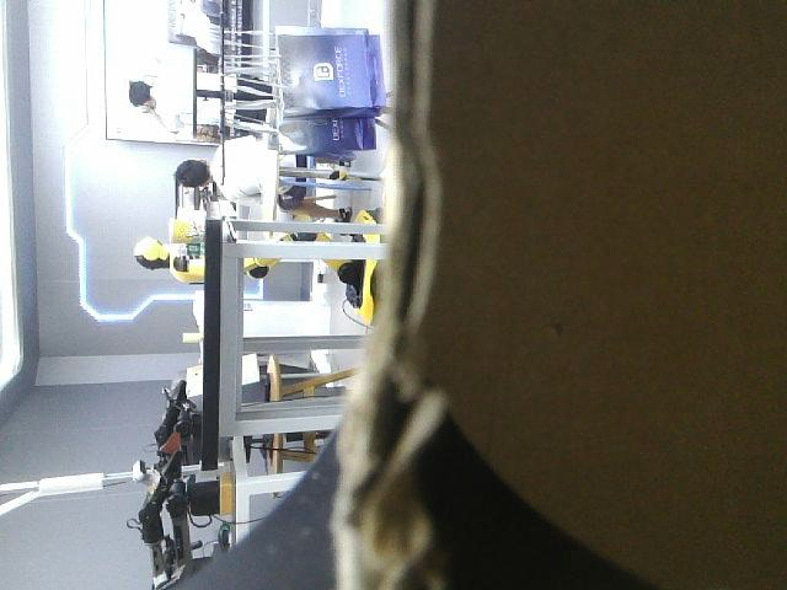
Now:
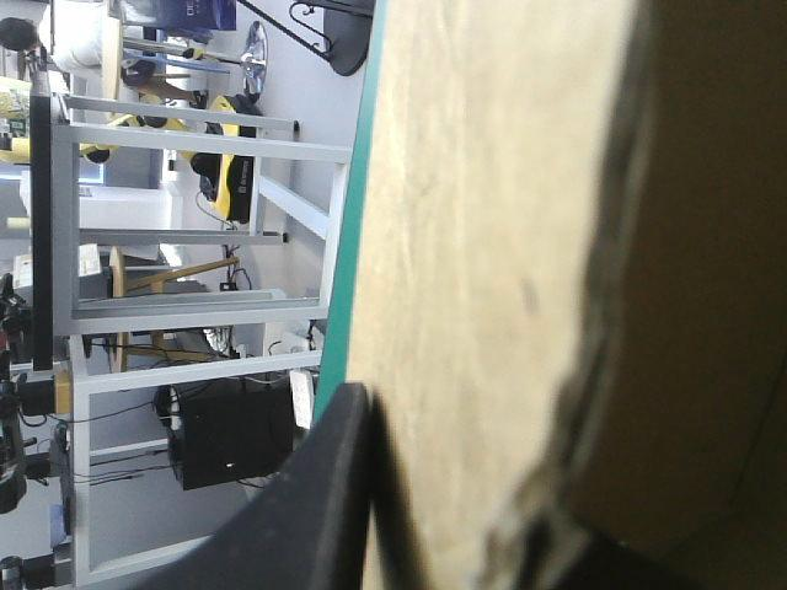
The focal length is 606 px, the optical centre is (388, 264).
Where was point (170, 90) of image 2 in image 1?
[319, 210]
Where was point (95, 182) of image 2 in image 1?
[255, 297]
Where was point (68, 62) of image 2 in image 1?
[234, 193]
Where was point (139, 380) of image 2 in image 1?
[293, 482]
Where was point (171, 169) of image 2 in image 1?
[320, 281]
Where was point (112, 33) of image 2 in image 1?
[270, 164]
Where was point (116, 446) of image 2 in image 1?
hidden
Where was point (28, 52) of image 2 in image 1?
[203, 188]
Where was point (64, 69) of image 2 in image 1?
[231, 199]
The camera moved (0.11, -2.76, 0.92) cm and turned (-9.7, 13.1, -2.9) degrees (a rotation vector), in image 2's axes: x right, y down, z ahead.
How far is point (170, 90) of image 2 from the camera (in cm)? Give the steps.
Same point in image 1: (319, 210)
Lens distortion: small
With the camera's turn undone = (319, 210) rotated by (9.7, -13.1, 2.9) degrees = (173, 90)
Disparity in x = 173 − 170 = 3 px, too small to triangulate
Depth ≈ 529.8 cm
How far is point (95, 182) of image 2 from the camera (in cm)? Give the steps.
Same point in image 1: (255, 297)
Lens distortion: small
With the camera's turn undone = (255, 297) rotated by (9.7, -13.1, 2.9) degrees = (99, 181)
Disparity in x = 99 − 95 = 4 px, too small to triangulate
Depth ≈ 576.3 cm
